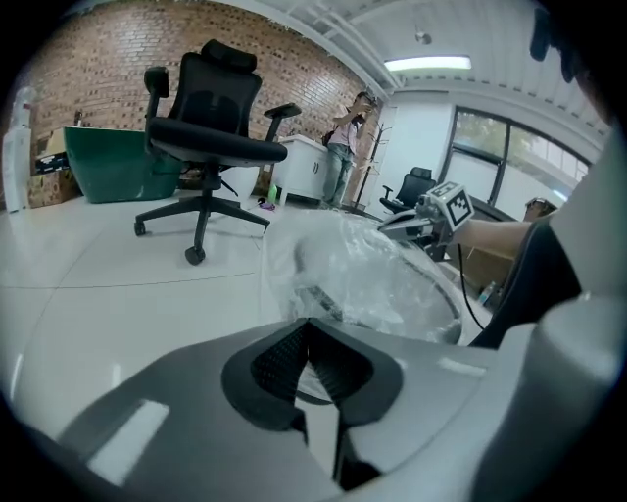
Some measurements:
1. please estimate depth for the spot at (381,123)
2.20 metres
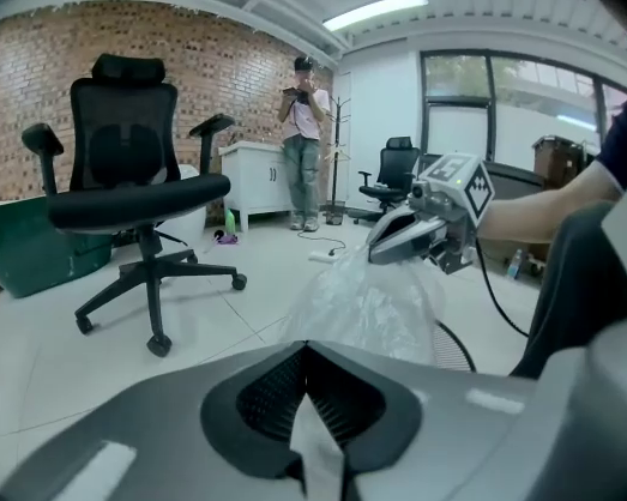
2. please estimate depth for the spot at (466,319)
0.59 metres
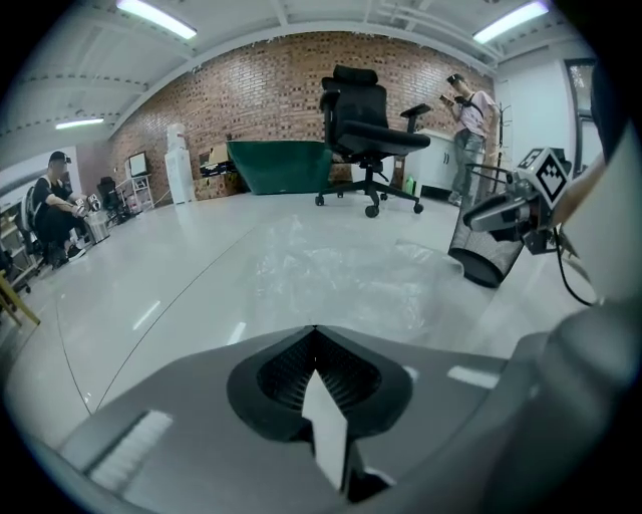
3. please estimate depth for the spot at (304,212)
0.83 metres
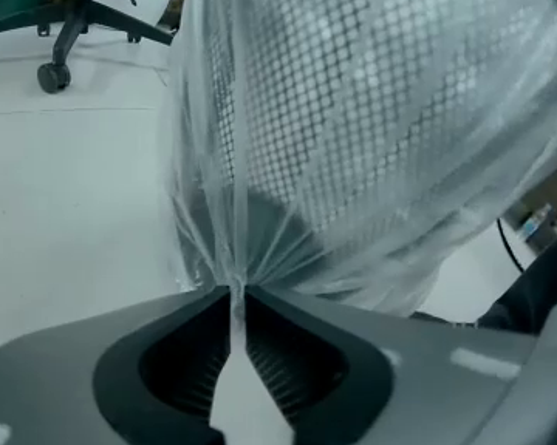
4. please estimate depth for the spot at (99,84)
0.37 metres
